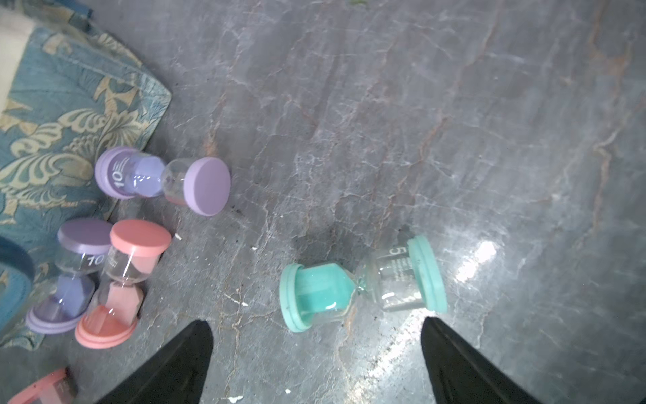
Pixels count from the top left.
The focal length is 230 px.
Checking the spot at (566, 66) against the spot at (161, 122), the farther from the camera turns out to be the spot at (161, 122).
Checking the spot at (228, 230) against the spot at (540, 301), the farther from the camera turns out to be the spot at (228, 230).
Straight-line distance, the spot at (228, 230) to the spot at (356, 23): 189 millimeters.
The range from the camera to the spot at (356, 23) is 171 millimeters.
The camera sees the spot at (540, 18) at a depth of 143 millimeters.
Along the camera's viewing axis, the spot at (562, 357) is 145 millimeters out.
